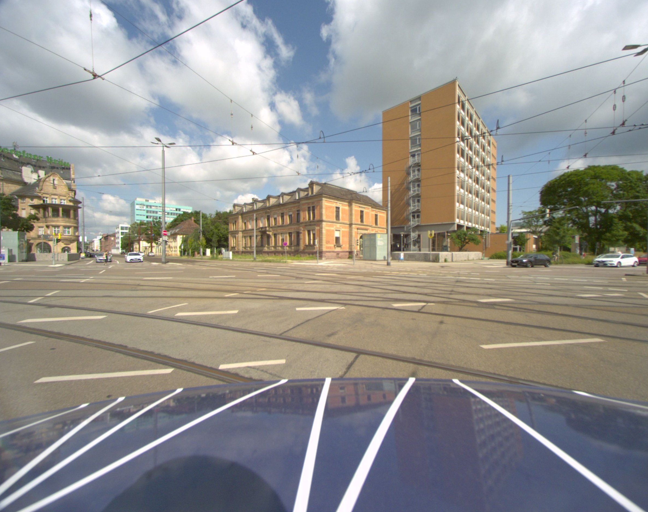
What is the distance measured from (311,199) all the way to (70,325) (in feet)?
129

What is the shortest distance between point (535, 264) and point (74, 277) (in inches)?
1566

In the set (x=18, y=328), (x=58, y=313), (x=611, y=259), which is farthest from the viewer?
(x=611, y=259)

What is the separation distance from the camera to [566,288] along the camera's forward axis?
11.4 metres

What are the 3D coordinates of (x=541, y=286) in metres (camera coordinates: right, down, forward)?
(10.79, 1.49, 12.08)

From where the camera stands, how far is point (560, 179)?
5645 cm

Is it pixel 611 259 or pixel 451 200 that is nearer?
pixel 611 259

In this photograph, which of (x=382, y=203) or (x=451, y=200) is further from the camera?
(x=382, y=203)

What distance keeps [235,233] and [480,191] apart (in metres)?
67.1

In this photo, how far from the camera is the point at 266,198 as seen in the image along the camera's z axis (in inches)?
2360

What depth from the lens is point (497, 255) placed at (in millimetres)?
45263

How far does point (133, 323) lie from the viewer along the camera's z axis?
607 centimetres

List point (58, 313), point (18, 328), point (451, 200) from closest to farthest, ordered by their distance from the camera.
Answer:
1. point (18, 328)
2. point (58, 313)
3. point (451, 200)

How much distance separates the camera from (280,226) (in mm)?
51178

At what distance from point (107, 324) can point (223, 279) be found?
858 cm

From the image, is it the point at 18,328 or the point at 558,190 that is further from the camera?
the point at 558,190

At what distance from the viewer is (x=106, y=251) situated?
27004mm

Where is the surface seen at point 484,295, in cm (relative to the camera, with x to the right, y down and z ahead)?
(636, 157, 966)

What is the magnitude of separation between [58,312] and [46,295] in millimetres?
4054

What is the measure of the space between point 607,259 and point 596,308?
28.0 metres

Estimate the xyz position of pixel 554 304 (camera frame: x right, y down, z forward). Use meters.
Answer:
(7.58, 1.59, 7.99)

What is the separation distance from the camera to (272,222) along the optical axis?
5333 centimetres

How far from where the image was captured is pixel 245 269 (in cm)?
2263
